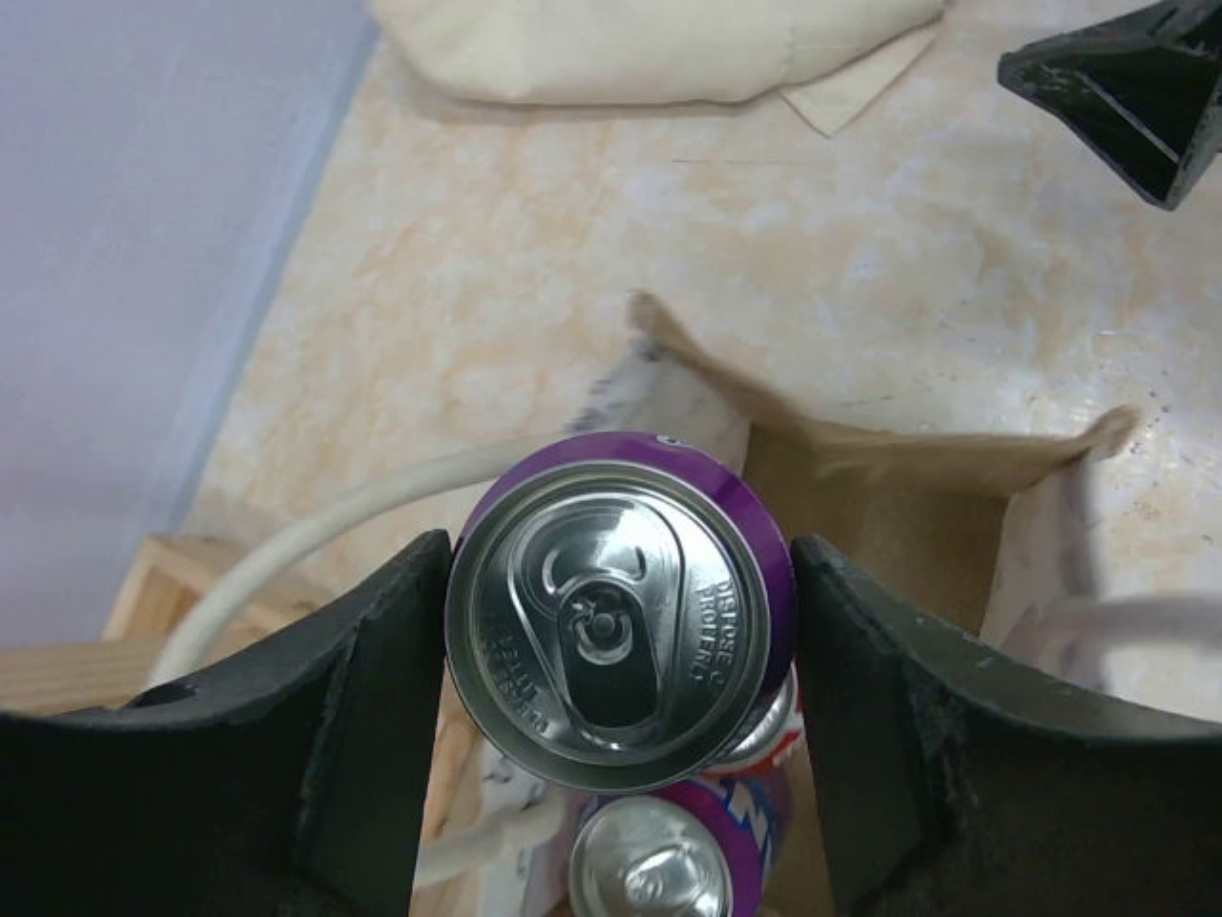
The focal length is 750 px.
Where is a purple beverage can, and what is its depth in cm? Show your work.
Pixel: (621, 612)
Edges: (620, 432), (620, 791)
Span in the image = 791 - 432 = 359 px
Actual span: about 5.8 cm
Depth = focal length * actual span / span in the image = 750 * 5.8 / 359 = 12.1 cm
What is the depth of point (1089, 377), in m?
0.317
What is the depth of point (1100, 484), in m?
0.310
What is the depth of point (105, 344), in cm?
43.3
